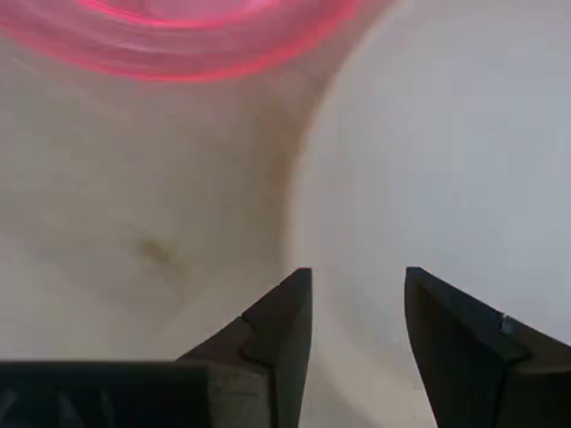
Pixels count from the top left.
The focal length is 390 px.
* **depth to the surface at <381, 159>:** 13 cm
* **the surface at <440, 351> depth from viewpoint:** 8 cm
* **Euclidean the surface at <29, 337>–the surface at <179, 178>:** 8 cm
